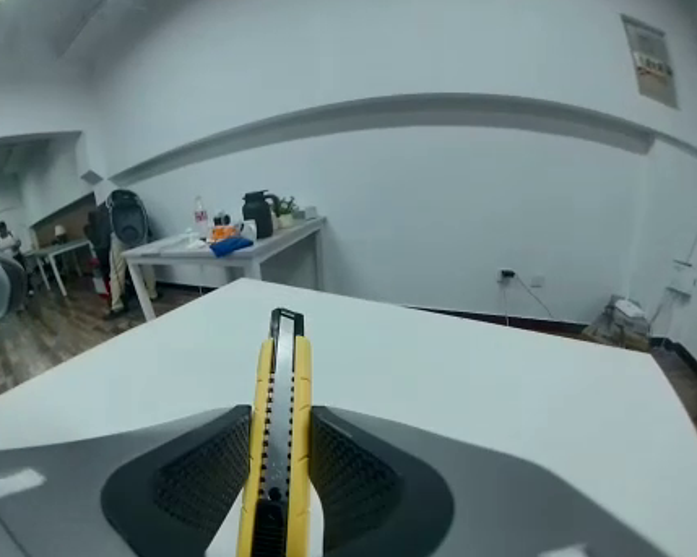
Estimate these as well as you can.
Does the spot at x=478, y=114 appear closer to the camera than the spot at x=182, y=181 in this picture? Yes or no?

yes

What is the depth value of the spot at x=481, y=138?

approx. 1.33 metres

Let me know the depth of the spot at x=442, y=356.

approx. 0.30 metres

Looking at this photo, what's the depth of the spot at x=471, y=228?

approx. 1.52 metres

which one closer to camera, the spot at x=272, y=471 or the spot at x=70, y=382?

the spot at x=272, y=471

Now find how far the spot at x=70, y=382 is from the spot at x=478, y=114.

approx. 1.95 metres

